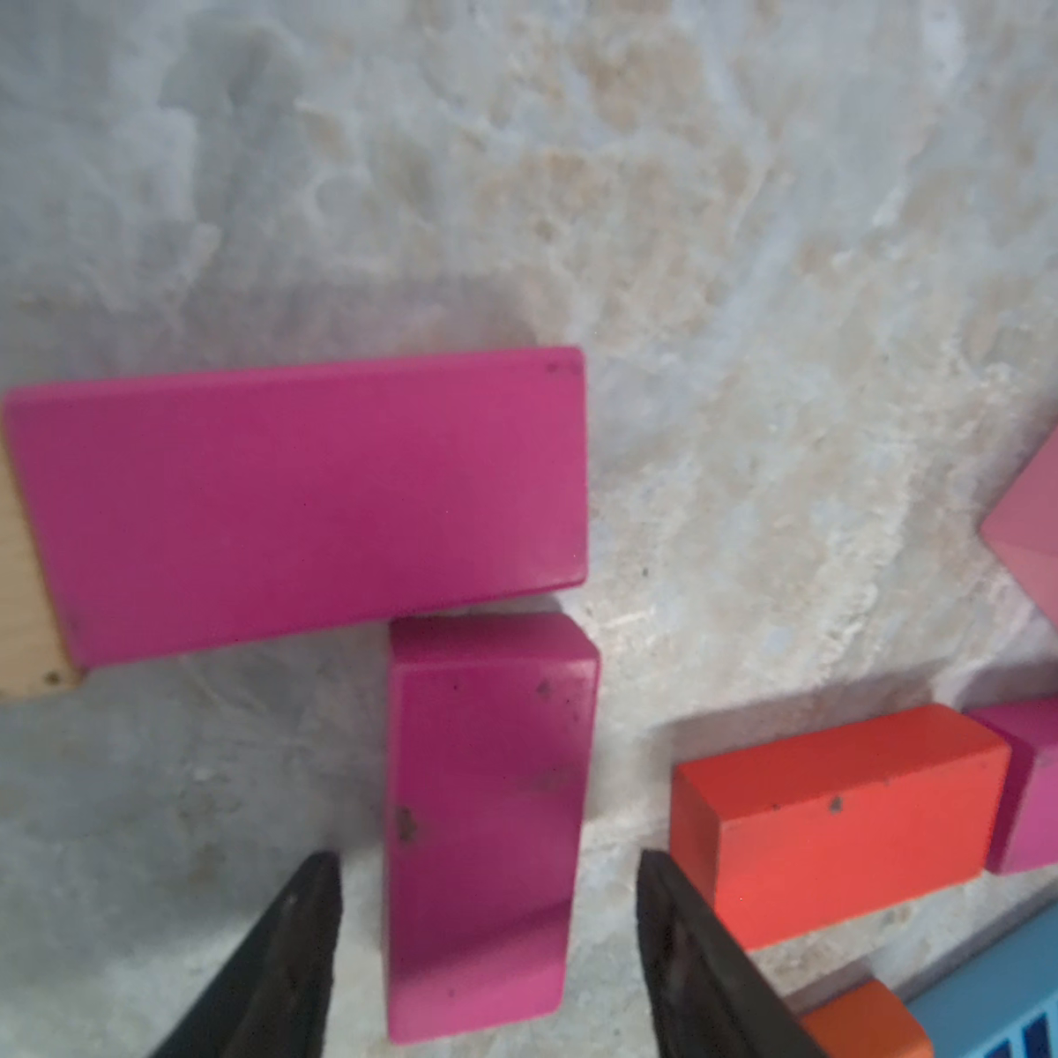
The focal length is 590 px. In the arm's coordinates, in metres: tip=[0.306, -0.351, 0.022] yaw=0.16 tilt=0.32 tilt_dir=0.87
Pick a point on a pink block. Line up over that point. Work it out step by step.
Pink block: pixel (494, 681)
Where the gripper would land: (490, 874)
Gap right in the picture ≈ -0.001 m
Gap up in the picture ≈ 0.036 m
Picture right, in the arm's axes = (cos(yaw), sin(yaw)) = (cos(0.16), sin(0.16)) = (0.987, 0.159)
Picture up, in the arm's axes = (-sin(yaw), cos(yaw)) = (-0.159, 0.987)
Move = gap right * picture right + gap up * picture up = -0.001 * (0.987, 0.159) + 0.036 * (-0.159, 0.987) = (-0.007, 0.035) m
Goal = tip + move = (0.306, -0.351) + (-0.007, 0.035) = (0.299, -0.316) m
Distance to move = sqrt((-0.007)^2 + 0.035^2) = 0.036 m
Already lined up (within 0.02 m)? 0.036 >= 0.02, so no
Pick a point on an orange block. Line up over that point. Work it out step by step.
Orange block: pixel (823, 824)
Where the gripper would land: (490, 874)
Gap right in the picture ≈ 0.056 m
Gap up in the picture ≈ 0.002 m
Picture right, in the arm's axes = (cos(yaw), sin(yaw)) = (cos(0.16), sin(0.16)) = (0.987, 0.159)
Picture up, in the arm's axes = (-sin(yaw), cos(yaw)) = (-0.159, 0.987)
Move = gap right * picture right + gap up * picture up = 0.056 * (0.987, 0.159) + 0.002 * (-0.159, 0.987) = (0.055, 0.011) m
Goal = tip + move = (0.306, -0.351) + (0.055, 0.011) = (0.361, -0.340) m
Distance to move = sqrt(0.055^2 + 0.011^2) = 0.056 m
Already lined up (within 0.02 m)? 0.056 >= 0.02, so no
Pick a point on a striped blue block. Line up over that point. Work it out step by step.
Striped blue block: pixel (1034, 997)
Where the gripper would land: (490, 874)
Gap right in the picture ≈ 0.132 m
Gap up in the picture ≈ -0.063 m
Picture right, in the arm's axes = (cos(yaw), sin(yaw)) = (cos(0.16), sin(0.16)) = (0.987, 0.159)
Picture up, in the arm's axes = (-sin(yaw), cos(yaw)) = (-0.159, 0.987)
Move = gap right * picture right + gap up * picture up = 0.132 * (0.987, 0.159) + (-0.063) * (-0.159, 0.987) = (0.140, -0.041) m
Goal = tip + move = (0.306, -0.351) + (0.140, -0.041) = (0.446, -0.392) m
Distance to move = sqrt(0.140^2 + (-0.041)^2) = 0.146 m
Already lined up (within 0.02 m)? 0.146 >= 0.02, so no
